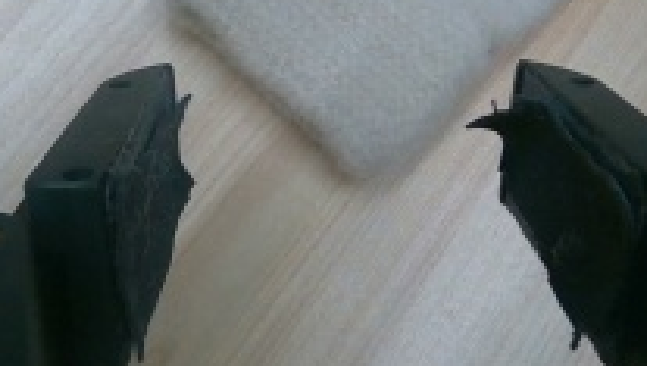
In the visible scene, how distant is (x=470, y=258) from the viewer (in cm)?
17.8

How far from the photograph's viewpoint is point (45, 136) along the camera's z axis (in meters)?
0.163

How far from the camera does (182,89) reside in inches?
6.77

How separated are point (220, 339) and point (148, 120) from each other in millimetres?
83

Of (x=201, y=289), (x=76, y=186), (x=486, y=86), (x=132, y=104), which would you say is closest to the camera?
(x=76, y=186)

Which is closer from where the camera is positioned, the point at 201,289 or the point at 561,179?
the point at 561,179

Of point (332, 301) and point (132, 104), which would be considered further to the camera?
point (332, 301)

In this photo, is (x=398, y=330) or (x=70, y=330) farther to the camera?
(x=398, y=330)

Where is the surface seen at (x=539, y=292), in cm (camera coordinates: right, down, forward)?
(5.5, 2.8, 17.9)

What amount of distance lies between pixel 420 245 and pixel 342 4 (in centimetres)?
6.4

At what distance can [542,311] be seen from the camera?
17.9 centimetres

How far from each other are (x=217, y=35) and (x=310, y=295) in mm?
68

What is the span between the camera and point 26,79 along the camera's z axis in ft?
0.540

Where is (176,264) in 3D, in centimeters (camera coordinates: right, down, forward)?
(-3.5, 1.9, 16.3)

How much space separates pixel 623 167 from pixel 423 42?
3.87 inches

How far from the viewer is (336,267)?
171 millimetres

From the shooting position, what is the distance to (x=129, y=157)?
0.272 ft

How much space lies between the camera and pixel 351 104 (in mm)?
164

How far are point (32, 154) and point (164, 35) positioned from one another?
4.5 centimetres

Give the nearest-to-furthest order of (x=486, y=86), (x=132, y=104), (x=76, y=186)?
(x=76, y=186) → (x=132, y=104) → (x=486, y=86)

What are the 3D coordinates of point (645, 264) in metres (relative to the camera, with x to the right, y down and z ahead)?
(0.036, 0.009, 0.078)

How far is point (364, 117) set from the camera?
0.165 m

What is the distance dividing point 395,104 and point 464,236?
40 mm
